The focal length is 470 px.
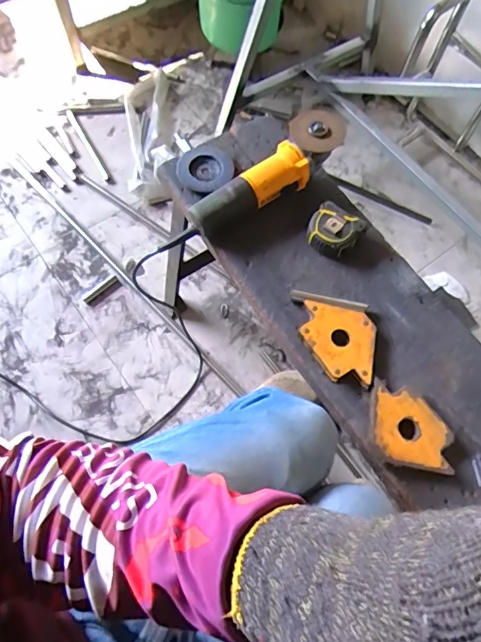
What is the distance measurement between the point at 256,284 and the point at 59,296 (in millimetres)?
575

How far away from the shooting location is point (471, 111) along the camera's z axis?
3.992ft

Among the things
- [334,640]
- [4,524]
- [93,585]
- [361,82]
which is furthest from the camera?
[361,82]

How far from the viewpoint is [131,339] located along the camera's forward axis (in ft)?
3.526

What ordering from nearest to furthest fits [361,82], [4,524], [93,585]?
[93,585] < [4,524] < [361,82]

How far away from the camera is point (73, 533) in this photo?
24.5cm

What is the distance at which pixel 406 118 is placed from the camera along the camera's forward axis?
132.2 cm

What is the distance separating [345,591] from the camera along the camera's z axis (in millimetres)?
150

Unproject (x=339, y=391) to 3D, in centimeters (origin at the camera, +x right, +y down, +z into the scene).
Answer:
(14.1, 10.0, 66.2)

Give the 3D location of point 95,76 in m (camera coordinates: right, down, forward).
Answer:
(-0.398, -0.672, 1.279)

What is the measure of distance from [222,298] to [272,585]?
975 millimetres

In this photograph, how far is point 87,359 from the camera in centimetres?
105.2

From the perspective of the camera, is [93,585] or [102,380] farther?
[102,380]

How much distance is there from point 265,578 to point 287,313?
54.5cm

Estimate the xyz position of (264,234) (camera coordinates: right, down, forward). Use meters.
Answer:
(0.040, -0.146, 0.792)

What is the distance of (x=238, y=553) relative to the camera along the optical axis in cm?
18.5

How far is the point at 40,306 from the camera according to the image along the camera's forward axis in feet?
3.553

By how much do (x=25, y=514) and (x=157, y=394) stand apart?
0.776 m

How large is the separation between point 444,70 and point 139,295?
1024 millimetres

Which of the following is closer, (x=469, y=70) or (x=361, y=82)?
(x=361, y=82)

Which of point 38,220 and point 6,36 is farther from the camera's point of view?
point 6,36

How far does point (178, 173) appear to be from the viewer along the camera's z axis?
2.586 ft

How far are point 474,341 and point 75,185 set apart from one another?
0.991 meters
